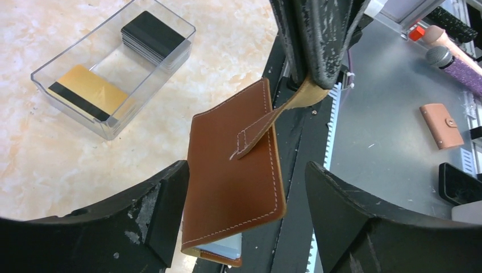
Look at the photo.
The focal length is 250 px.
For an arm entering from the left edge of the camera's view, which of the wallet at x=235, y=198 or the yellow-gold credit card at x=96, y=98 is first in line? the yellow-gold credit card
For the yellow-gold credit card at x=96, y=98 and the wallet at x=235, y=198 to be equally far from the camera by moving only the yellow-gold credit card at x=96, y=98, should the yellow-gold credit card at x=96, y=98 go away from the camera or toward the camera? toward the camera
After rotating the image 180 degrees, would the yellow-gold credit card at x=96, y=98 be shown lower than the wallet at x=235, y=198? yes
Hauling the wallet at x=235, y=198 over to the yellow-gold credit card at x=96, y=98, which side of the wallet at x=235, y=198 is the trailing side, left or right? right
